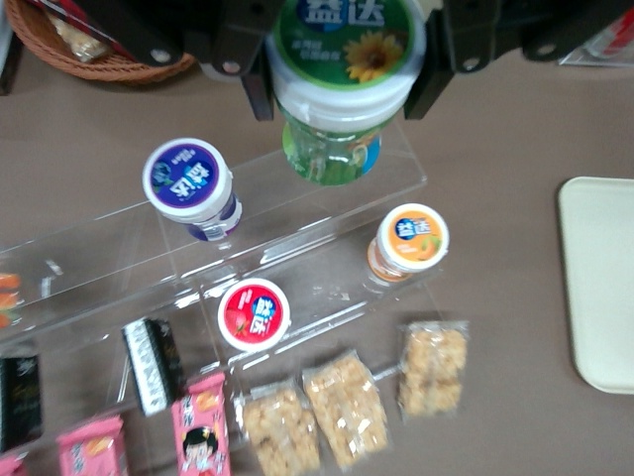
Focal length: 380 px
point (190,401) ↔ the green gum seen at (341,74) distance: 35 cm.
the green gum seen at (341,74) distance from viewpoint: 12 cm.
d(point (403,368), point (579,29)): 39 cm.
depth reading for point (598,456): 43 cm.
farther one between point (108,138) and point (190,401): Point (108,138).
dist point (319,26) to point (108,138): 47 cm.
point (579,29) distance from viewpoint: 9 cm.
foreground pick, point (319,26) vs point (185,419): Point (319,26).
